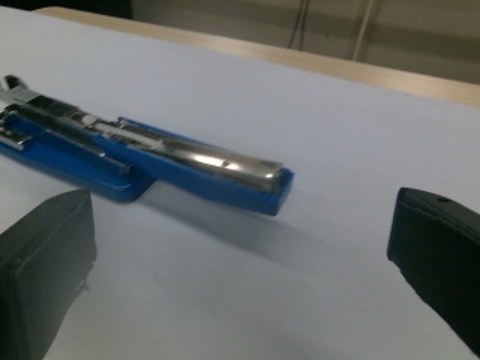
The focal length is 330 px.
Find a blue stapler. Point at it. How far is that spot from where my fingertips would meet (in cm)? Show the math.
Where the fingertips would meet: at (238, 198), depth ≈ 11.2 cm
Blue stapler: at (119, 153), depth ≈ 18.5 cm
Forward = object depth − fingertip depth = 18.5 − 11.2 = 7.3 cm
Right of the fingertips ≈ -6.2 cm
Down from the fingertips ≈ -2.1 cm
Distance = √(forward² + right² + down²) = √(7.3² + (-6.2)² + (-2.1)²) = 9.8 cm
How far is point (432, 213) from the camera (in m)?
0.078
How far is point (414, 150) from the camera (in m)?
0.227
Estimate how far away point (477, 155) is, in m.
0.222
